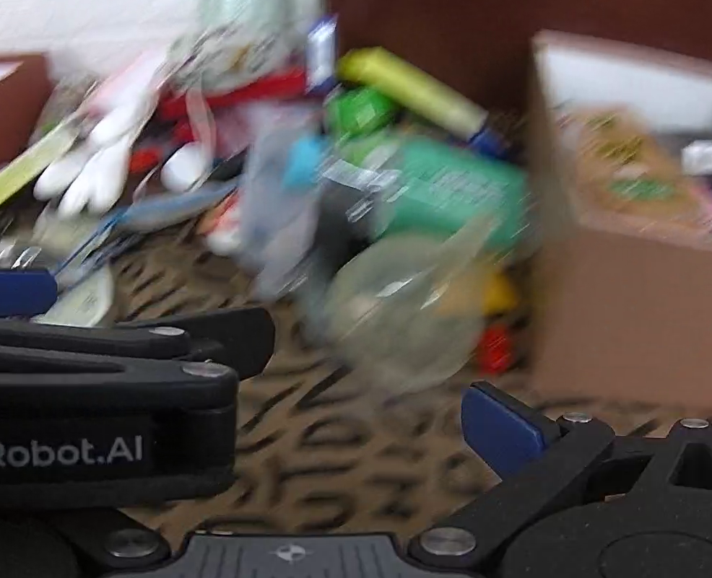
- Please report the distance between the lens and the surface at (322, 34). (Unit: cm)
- 40.4 centimetres from the camera.
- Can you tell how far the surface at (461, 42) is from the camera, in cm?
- It's roughly 46.4 centimetres from the lens.
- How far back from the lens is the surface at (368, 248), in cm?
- The surface at (368, 248) sits about 33.0 centimetres away.
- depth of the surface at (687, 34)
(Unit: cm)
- 39.8 centimetres, roughly.
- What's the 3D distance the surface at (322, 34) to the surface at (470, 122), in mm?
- I get 148 millimetres.
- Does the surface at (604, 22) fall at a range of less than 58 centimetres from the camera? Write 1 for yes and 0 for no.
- 1
